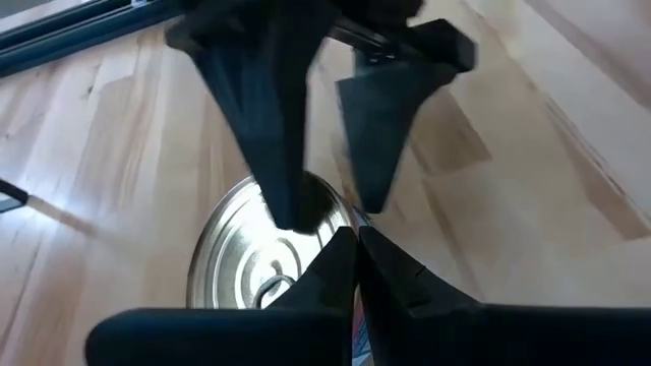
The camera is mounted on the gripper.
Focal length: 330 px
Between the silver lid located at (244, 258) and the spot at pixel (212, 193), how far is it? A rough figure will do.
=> 0.10 meters.
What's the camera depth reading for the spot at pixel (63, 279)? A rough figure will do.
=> 0.21 meters.
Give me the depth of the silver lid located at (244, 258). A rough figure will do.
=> 0.13 meters.
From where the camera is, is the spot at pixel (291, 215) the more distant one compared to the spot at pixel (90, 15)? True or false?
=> False.
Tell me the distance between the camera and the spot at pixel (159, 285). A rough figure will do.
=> 0.20 meters.
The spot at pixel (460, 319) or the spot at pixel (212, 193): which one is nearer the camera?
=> The spot at pixel (460, 319).
